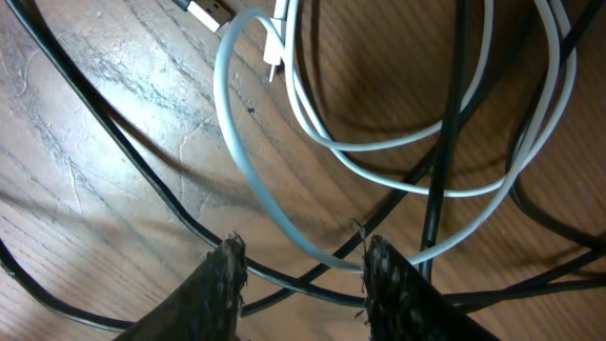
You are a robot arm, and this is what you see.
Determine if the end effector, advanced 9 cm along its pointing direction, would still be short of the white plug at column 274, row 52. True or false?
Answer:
False.
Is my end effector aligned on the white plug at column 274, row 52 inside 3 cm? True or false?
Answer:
False.
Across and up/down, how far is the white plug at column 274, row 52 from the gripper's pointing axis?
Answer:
Left: 1.0 cm / up: 5.0 cm.
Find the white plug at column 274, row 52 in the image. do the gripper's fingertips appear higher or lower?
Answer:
Lower.
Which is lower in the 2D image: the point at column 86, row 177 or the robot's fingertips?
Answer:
The robot's fingertips.
